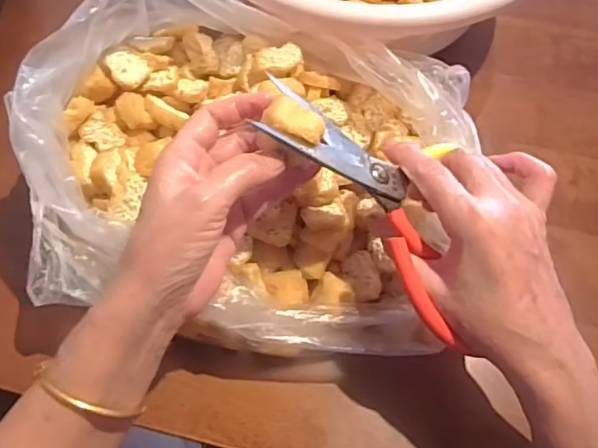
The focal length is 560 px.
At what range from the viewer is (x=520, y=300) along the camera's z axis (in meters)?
0.309

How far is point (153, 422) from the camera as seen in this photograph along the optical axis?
39.0cm

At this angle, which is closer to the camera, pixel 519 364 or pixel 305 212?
pixel 519 364

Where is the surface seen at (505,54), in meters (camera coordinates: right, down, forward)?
(0.203, -0.169, 0.551)

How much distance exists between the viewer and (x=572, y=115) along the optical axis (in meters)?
0.526

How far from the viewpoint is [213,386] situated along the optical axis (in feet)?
1.322

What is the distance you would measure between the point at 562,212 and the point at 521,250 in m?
0.198

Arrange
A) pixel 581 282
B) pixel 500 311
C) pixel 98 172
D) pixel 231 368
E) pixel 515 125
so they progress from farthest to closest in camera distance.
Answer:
pixel 515 125 → pixel 581 282 → pixel 231 368 → pixel 98 172 → pixel 500 311

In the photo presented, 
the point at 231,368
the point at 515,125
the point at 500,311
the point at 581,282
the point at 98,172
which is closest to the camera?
the point at 500,311

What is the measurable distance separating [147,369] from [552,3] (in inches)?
21.42

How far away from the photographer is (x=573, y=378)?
31.0cm

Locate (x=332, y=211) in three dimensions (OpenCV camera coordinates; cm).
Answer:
(2.2, -1.0, 39.0)

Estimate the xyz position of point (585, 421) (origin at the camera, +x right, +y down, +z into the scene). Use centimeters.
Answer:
(14.8, 10.1, 31.1)

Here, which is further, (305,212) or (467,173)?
(305,212)

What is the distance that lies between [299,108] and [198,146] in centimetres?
6.4

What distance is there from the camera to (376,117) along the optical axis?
430 mm

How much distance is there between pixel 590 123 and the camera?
523 millimetres

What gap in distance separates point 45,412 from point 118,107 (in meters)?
0.206

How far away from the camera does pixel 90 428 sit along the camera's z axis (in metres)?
0.303

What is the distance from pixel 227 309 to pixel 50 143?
5.89 inches

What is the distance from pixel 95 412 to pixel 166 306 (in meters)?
0.069

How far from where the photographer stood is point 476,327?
31.3 centimetres

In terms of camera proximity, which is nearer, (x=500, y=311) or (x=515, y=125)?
(x=500, y=311)
